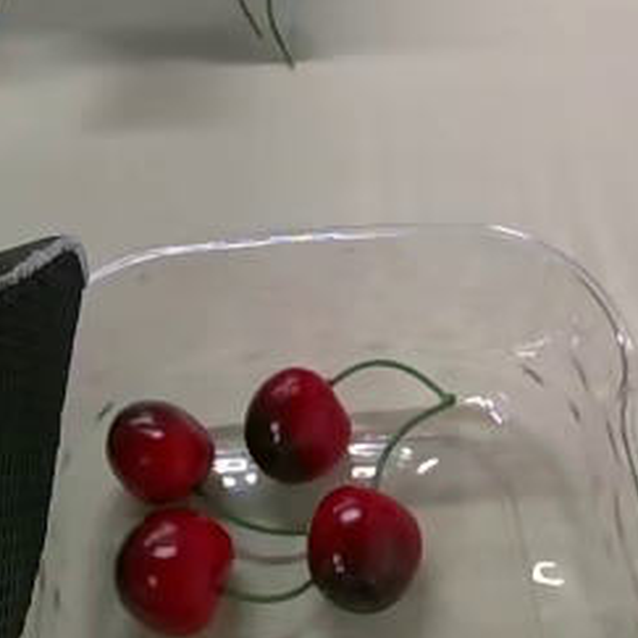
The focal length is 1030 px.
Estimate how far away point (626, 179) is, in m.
0.36
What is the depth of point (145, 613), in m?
0.26
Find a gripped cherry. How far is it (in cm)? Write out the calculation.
Pixel: (295, 416)
Edges: (268, 380), (321, 474)
Size in pixels = √((321 - 268)² + (474 - 380)²) = 108 px
Actual size ≈ 3.0 cm
Distance from the camera = focal length × actual size / size in pixels = 1030 × 3.0 / 108 = 28.6 cm
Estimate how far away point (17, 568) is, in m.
0.08
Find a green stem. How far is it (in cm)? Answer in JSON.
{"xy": [447, 403], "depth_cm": 30.8}
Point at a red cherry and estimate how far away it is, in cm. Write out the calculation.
Pixel: (366, 536)
Edges: (343, 608), (381, 494)
Size in pixels = √((381 - 343)² + (608 - 494)²) = 120 px
Actual size ≈ 3.0 cm
Distance from the camera = focal length × actual size / size in pixels = 1030 × 3.0 / 120 = 25.8 cm
